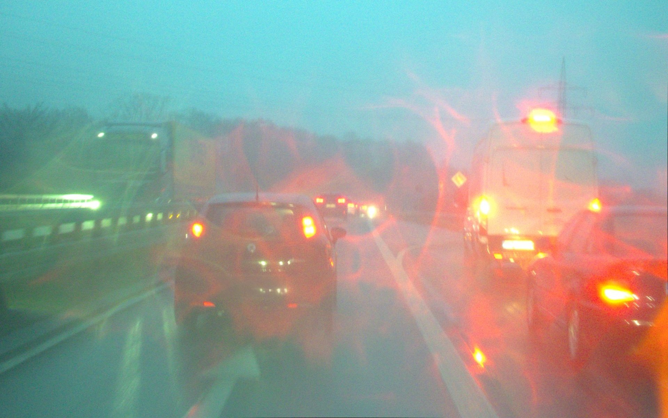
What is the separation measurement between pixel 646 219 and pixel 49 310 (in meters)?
6.53

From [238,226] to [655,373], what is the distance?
4.12 meters

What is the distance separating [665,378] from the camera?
880 cm

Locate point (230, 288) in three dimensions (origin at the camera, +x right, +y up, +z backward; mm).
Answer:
(-937, -768, -11064)

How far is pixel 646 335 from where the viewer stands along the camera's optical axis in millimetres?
8862

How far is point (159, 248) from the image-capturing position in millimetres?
11080

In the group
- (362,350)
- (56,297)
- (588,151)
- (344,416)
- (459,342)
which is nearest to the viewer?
(344,416)

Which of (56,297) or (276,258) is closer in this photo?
(276,258)

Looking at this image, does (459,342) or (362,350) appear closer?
(362,350)

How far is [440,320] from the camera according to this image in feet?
44.4

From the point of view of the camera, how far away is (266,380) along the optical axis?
36.1ft

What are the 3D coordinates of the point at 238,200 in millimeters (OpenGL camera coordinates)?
(-869, 41, -11119)

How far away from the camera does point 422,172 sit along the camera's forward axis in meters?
59.6

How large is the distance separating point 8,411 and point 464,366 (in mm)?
4050

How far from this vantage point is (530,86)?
1895 cm

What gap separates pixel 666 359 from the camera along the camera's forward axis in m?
8.83

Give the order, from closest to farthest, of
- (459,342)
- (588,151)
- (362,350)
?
(362,350), (459,342), (588,151)

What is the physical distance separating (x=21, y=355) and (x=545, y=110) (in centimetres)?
1086

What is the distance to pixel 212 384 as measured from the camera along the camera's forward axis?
36.3 ft

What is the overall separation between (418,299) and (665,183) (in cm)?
757

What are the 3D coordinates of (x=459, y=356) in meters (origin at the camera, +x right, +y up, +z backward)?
(1.13, -1.34, -10.62)

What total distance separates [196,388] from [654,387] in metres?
4.36

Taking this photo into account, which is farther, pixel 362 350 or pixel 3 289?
pixel 3 289
